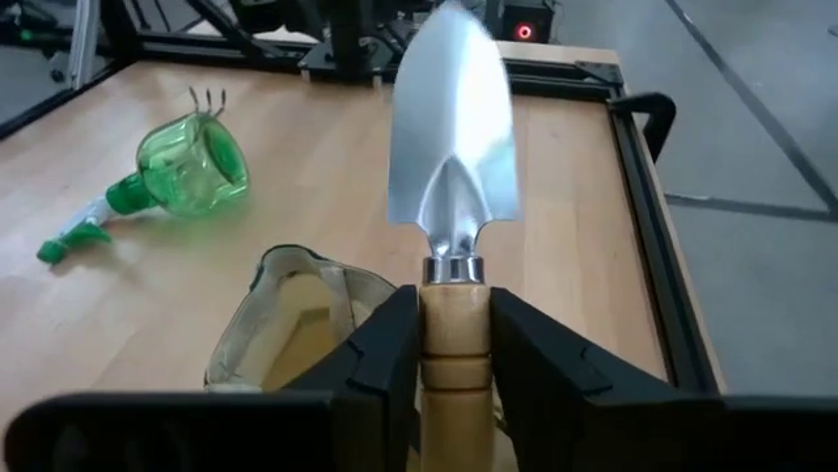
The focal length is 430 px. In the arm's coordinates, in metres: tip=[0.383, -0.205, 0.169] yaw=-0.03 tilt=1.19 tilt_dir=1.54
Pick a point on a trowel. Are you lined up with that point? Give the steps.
Trowel: at (451, 171)
Going straight down, the gripper lands at: (457, 306)
Error right in the image ~ -0.002 m
Error up in the image ~ 0.023 m
Image right, in the arm's axes = (cos(yaw), sin(yaw)) = (cos(-0.03), sin(-0.03)) = (1.000, -0.030)
Image up, in the arm's axes = (-sin(yaw), cos(yaw)) = (0.030, 1.000)
Move = error right * image right + error up * image up = -0.002 * (1.000, -0.030) + 0.023 * (0.030, 1.000) = (-0.001, 0.023) m
Target = tip + move = (0.383, -0.205) + (-0.001, 0.023) = (0.382, -0.182) m
Distance to move = sqrt((-0.001)**2 + 0.023**2) = 0.023 m
Lined up (within 0.02 m)? 0.023 >= 0.02, so no
